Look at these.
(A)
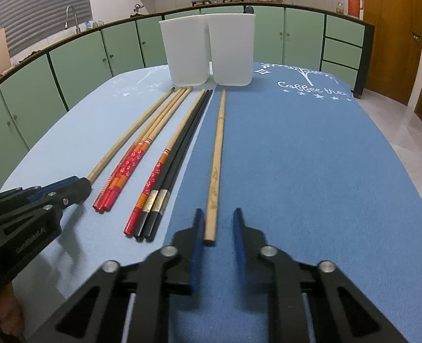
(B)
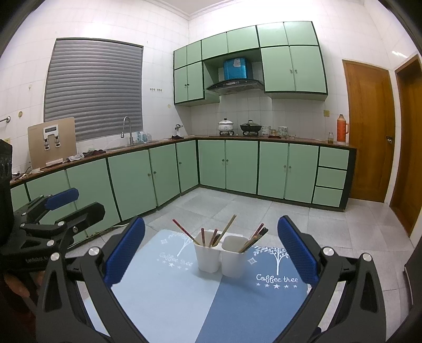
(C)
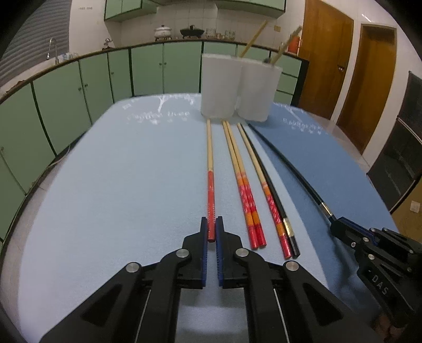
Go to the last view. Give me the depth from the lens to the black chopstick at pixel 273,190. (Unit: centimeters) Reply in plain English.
17.3cm from the camera.
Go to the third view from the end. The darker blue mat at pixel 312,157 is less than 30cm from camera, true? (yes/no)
yes
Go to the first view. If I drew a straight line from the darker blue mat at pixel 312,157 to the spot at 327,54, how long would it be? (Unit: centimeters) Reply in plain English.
I'd say 175.6cm.
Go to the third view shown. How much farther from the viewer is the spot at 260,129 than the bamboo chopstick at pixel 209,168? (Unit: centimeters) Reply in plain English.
Estimated 9.3cm.
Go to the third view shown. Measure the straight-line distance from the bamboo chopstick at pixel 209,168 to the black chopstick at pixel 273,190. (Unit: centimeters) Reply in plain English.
Just about 7.7cm.
